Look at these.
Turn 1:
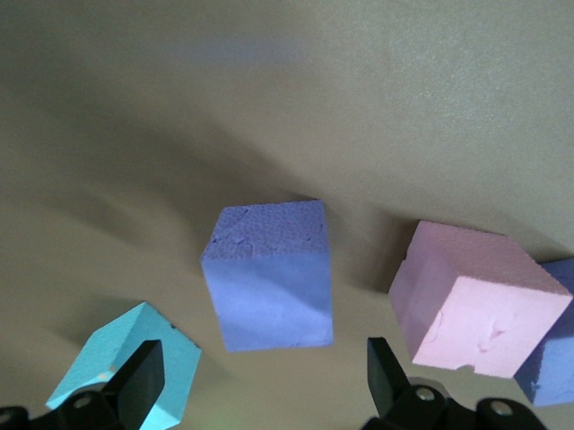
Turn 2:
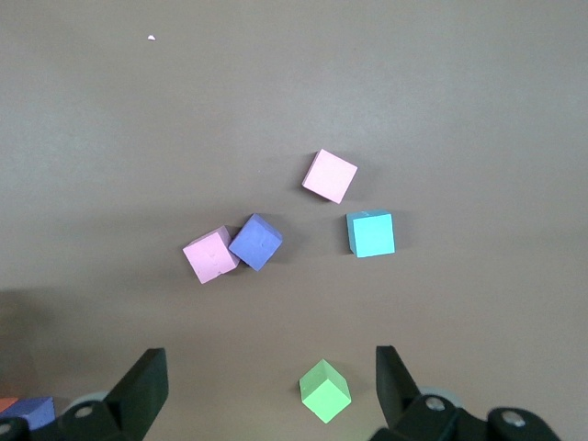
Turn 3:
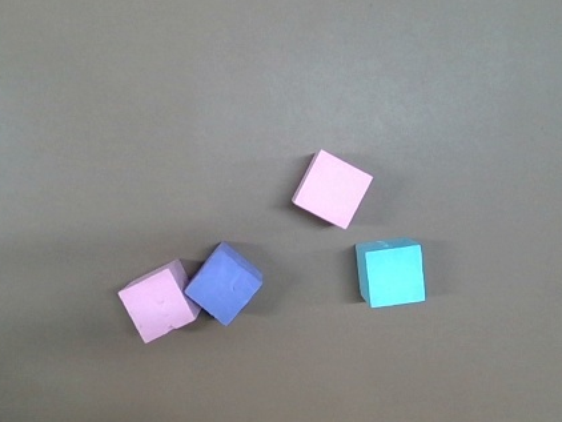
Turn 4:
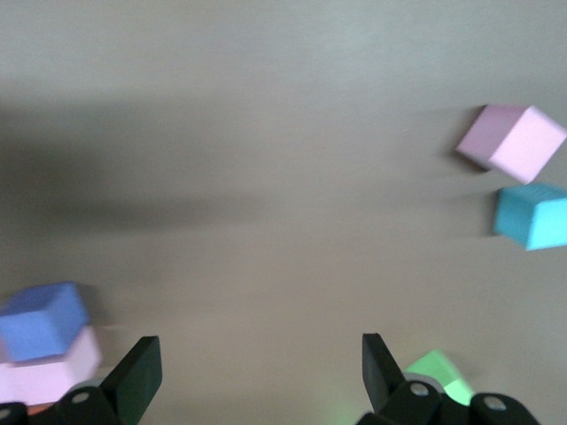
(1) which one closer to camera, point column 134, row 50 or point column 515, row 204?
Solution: That's point column 134, row 50.
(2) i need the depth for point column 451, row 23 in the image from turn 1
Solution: 16.4 cm from the camera.
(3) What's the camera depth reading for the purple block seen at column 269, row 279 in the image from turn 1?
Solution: Roughly 16.4 cm from the viewpoint.
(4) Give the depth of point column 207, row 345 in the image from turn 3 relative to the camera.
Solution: Maybe 59.4 cm.
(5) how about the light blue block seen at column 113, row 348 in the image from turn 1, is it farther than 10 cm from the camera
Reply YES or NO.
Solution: YES
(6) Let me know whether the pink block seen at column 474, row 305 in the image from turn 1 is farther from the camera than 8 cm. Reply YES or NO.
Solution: YES
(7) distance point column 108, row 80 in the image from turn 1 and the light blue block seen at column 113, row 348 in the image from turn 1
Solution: Straight line: 16.0 cm.
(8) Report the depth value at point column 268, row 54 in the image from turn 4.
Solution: The depth is 34.8 cm.
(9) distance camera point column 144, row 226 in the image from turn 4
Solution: It's roughly 40.2 cm from the lens.
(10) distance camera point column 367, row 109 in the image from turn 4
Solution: Estimated at 37.9 cm.
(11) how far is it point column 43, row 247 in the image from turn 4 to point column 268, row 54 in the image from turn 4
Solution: Around 33.8 cm.
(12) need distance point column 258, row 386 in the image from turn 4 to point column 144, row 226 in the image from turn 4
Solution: The distance is about 29.9 cm.
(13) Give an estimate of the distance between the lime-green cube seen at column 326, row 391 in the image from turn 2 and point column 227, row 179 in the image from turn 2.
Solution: Close to 38.3 cm.
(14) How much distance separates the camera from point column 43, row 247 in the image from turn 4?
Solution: I'd say 39.8 cm.
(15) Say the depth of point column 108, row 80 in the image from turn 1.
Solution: 17.9 cm, roughly.
